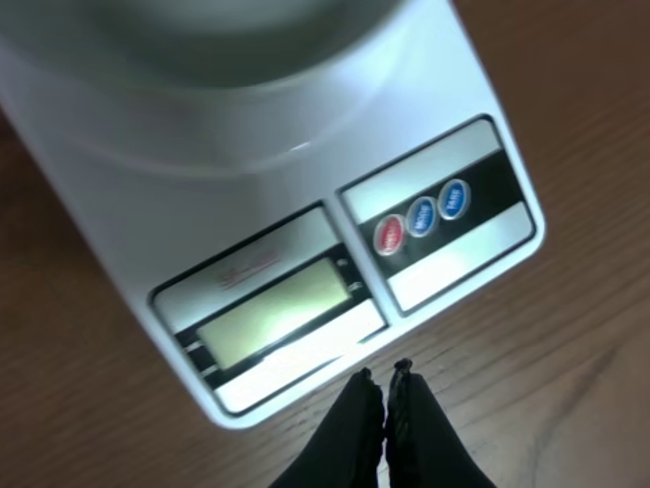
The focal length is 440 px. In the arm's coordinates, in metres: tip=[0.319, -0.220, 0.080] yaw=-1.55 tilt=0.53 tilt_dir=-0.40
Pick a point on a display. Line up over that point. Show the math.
Display: at (309, 293)
Going straight down, the gripper lands at: (341, 337)
Gap right in the image ≈ -0.013 m
Gap up in the image ≈ 0.017 m
Image right, in the arm's axes = (cos(yaw), sin(yaw)) = (cos(-1.55), sin(-1.55)) = (0.021, -1.000)
Image up, in the arm's axes = (-sin(yaw), cos(yaw)) = (1.000, 0.021)
Move = gap right × image right + gap up × image up = -0.013 × (0.021, -1.000) + 0.017 × (1.000, 0.021) = (0.017, 0.013) m
New position = tip + move = (0.319, -0.220) + (0.017, 0.013) = (0.336, -0.207) m
Length of the move = √(0.017² + 0.013²) = 0.021 m
Lined up before moving (within 0.02 m)? 0.021 ≥ 0.02, so no
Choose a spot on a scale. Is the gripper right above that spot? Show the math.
Scale: at (282, 263)
Going straight down, the gripper lands at: (341, 337)
Gap right in the image ≈ -0.022 m
Gap up in the image ≈ 0.027 m
Image right, in the arm's axes = (cos(yaw), sin(yaw)) = (cos(-1.55), sin(-1.55)) = (0.021, -1.000)
Image up, in the arm's axes = (-sin(yaw), cos(yaw)) = (1.000, 0.021)
Move = gap right × image right + gap up × image up = -0.022 × (0.021, -1.000) + 0.027 × (1.000, 0.021) = (0.027, 0.023) m
New position = tip + move = (0.319, -0.220) + (0.027, 0.023) = (0.346, -0.197) m
Length of the move = √(0.027² + 0.023²) = 0.035 m
Lined up (within 0.02 m)? 0.035 ≥ 0.02, so no
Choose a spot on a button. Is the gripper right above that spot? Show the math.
Button: at (423, 212)
Going straight down, the gripper lands at: (341, 337)
Gap right in the image ≈ 0.030 m
Gap up in the image ≈ 0.048 m
Image right, in the arm's axes = (cos(yaw), sin(yaw)) = (cos(-1.55), sin(-1.55)) = (0.021, -1.000)
Image up, in the arm's axes = (-sin(yaw), cos(yaw)) = (1.000, 0.021)
Move = gap right × image right + gap up × image up = 0.030 × (0.021, -1.000) + 0.048 × (1.000, 0.021) = (0.049, -0.029) m
New position = tip + move = (0.319, -0.220) + (0.049, -0.029) = (0.368, -0.249) m
Length of the move = √(0.049² + (-0.029)²) = 0.057 m
Lined up (within 0.02 m)? 0.057 ≥ 0.02, so no
